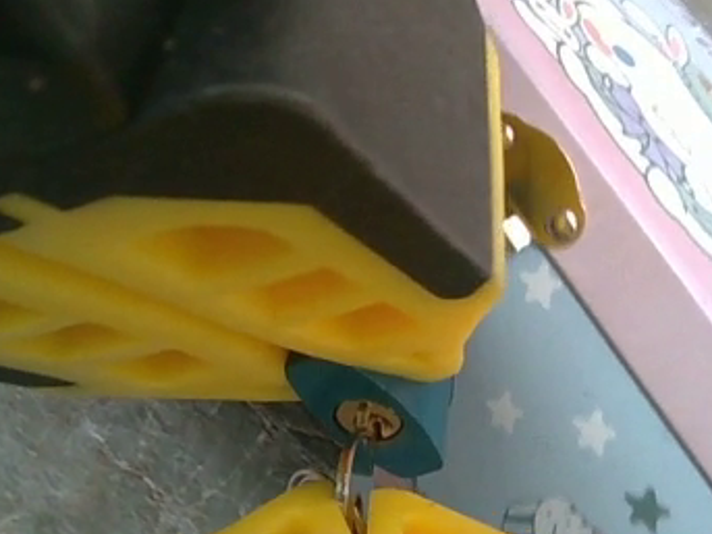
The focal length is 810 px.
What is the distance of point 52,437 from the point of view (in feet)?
0.540

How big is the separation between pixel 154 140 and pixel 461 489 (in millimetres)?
107

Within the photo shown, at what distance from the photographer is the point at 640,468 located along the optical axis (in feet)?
0.384

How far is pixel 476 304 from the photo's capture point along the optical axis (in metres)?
0.072

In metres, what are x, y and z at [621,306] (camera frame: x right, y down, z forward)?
(0.038, 0.006, 0.115)

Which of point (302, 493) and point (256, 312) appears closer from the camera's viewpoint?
point (256, 312)

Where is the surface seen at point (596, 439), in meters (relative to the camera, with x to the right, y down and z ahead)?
(0.035, 0.025, 0.120)

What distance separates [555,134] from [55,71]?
92 millimetres

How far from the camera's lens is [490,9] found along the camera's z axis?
0.125 m

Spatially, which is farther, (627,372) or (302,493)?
(627,372)

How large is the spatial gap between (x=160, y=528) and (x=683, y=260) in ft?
0.371

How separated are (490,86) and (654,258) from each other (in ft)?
0.150

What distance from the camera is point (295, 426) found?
0.189m

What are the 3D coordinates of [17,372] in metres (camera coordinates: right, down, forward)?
(-0.033, 0.010, 0.080)

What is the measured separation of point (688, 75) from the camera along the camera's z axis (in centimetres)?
17.6

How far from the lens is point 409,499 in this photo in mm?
88

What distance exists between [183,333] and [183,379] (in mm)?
14

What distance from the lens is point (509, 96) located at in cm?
12.1

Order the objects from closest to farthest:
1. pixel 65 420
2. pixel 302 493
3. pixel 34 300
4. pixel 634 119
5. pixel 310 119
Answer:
1. pixel 310 119
2. pixel 34 300
3. pixel 302 493
4. pixel 634 119
5. pixel 65 420

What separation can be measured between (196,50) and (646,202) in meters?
0.092

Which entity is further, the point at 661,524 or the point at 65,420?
the point at 65,420

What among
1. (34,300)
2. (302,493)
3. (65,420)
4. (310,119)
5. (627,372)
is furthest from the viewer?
(65,420)

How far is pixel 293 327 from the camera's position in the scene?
0.075 m
